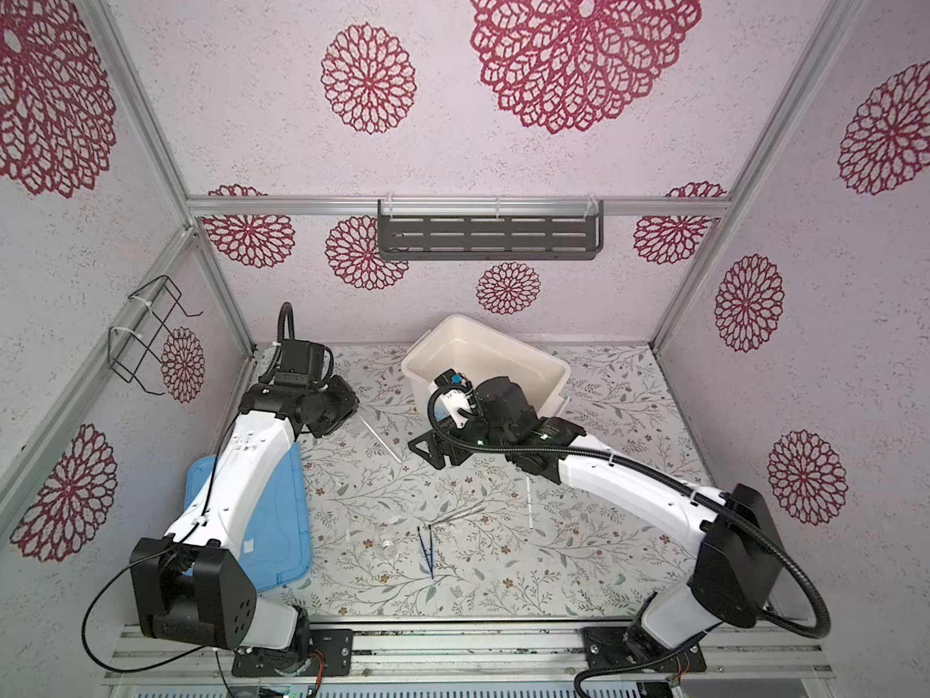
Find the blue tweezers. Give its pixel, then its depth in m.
(428, 551), 0.867 m
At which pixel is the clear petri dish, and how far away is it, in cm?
(387, 545), 87.8 cm
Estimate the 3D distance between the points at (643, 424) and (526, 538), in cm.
43.5
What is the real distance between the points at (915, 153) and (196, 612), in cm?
108.7
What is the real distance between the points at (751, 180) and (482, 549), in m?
0.938
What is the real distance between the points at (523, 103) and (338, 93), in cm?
34.4
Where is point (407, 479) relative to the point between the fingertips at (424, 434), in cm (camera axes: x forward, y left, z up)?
19.0, 4.1, -12.2
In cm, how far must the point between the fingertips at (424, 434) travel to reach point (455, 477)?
23.2
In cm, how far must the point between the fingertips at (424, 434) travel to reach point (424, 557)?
26.2
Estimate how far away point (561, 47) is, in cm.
75.0
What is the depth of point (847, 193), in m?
0.701
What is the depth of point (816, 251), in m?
0.764
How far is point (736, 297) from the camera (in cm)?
97.5
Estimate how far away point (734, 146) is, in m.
0.871
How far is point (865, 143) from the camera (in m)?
0.681
